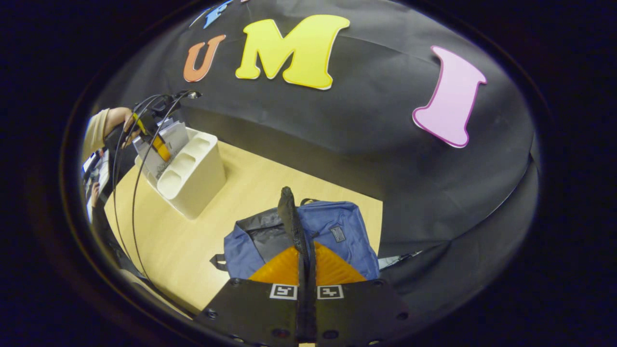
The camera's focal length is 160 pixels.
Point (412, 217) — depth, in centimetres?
Roughly 48.5 cm from the viewpoint.
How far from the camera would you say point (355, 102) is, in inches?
Point (355, 102) sits about 13.0 in away.
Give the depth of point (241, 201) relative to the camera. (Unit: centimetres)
The camera is 50.0 cm from point (241, 201).
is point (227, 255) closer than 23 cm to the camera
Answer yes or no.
No.
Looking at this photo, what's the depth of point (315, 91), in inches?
That's 13.8 in.
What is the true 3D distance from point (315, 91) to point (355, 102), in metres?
approx 0.111 m
